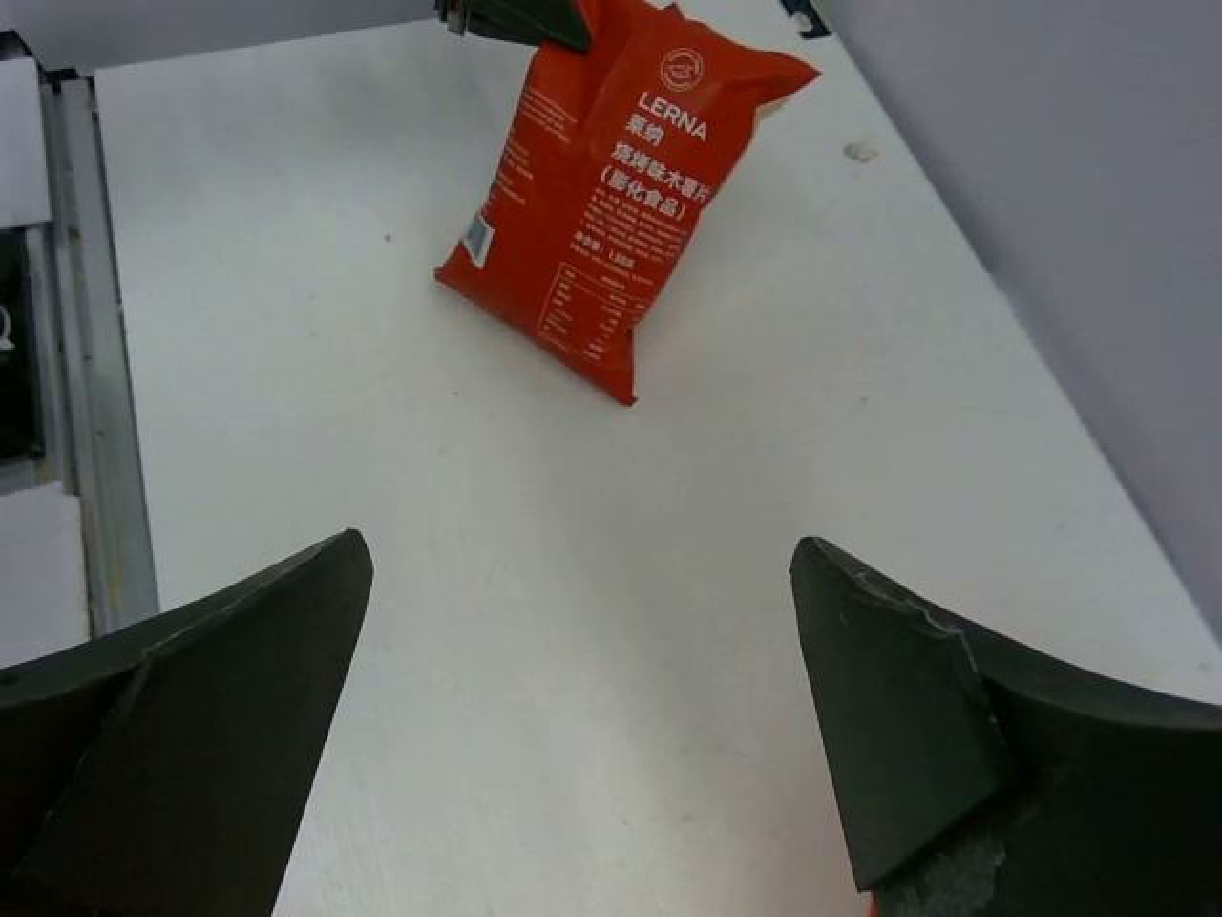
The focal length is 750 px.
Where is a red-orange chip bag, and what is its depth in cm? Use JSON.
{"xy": [631, 132], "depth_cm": 46.4}
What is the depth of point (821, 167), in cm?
69.1
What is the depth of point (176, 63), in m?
0.676
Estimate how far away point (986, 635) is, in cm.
9.2
